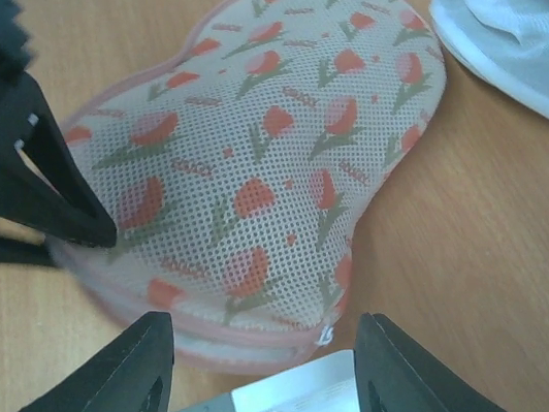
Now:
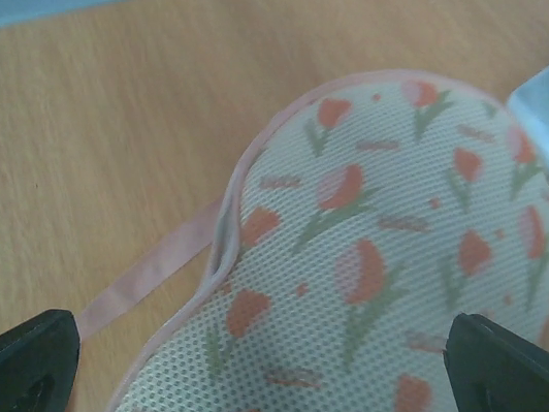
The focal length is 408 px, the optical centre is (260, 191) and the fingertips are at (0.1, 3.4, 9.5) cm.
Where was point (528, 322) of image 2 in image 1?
[393, 122]
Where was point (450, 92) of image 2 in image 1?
out of view
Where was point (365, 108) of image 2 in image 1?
out of view
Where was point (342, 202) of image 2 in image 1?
[263, 38]
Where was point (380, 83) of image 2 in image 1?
out of view
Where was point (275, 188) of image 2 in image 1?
[222, 30]
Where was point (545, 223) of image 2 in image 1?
[424, 66]
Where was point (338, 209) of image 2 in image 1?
[260, 41]
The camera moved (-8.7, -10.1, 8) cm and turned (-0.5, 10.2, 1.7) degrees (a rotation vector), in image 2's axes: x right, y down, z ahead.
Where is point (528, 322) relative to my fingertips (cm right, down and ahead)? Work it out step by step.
Match in image 1: (393, 122)
Lens distortion: small
With the camera's turn undone = (393, 122) rotated by (0.5, -10.2, -1.7) degrees = (314, 118)
Disparity in x = 314 − 528 = -214 px
Pixels from centre = 314 − 260 = 54 px
Depth = (focal length × move right − pixels from centre × move ahead) / disparity = (408 × (-8.7) − 54 × 8) / (-214) = (-3549.6 − 432) / (-214) = -3981.6 / (-214) = 18.6 cm
Right of the camera ≈ 12.5 cm
Down from the camera ≈ 6.1 cm
From the fingertips = (right, down, depth) − fingertips = (12.5, 6.1, 18.6) − (0.1, 3.4, 9.5) = (12.4, 2.7, 9.1) cm
Is that point where the fingertips would close? no
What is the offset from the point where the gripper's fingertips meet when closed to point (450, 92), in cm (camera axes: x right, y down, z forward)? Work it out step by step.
Match in image 1: out of view, so can't triangulate
Depth by eye ≈ 22.7 cm
Right of the camera ≈ 10.7 cm
Down from the camera ≈ -5.6 cm
From the fingertips = (right, down, depth) − fingertips = (10.7, -5.6, 22.7) − (0.1, 3.4, 9.5) = (10.6, -9.0, 13.2) cm
Is that point where the fingertips would close? no
